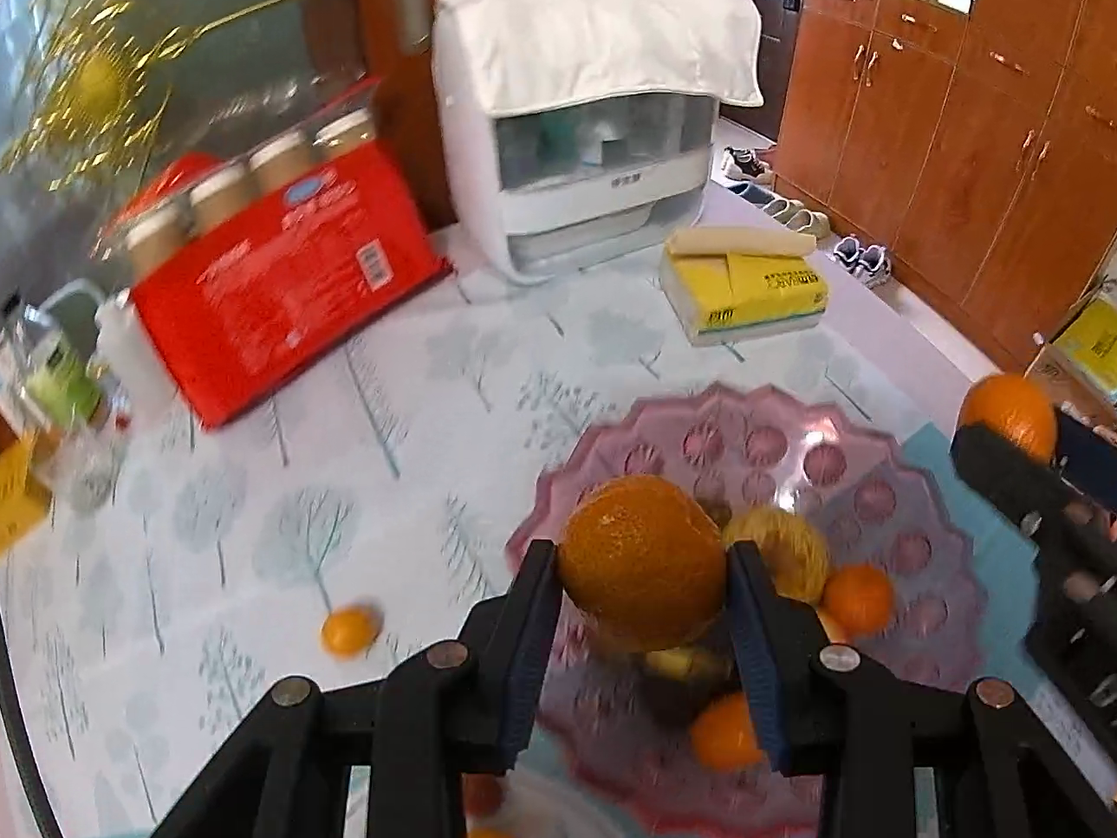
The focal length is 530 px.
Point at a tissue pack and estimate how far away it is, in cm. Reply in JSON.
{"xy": [747, 290], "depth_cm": 44.0}
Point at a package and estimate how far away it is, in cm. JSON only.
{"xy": [292, 295], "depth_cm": 38.0}
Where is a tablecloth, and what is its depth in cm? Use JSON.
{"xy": [231, 529], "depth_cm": 32.6}
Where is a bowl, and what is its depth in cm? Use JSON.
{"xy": [916, 555], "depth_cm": 29.7}
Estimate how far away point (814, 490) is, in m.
0.345
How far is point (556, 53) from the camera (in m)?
0.329
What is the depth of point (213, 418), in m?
0.362
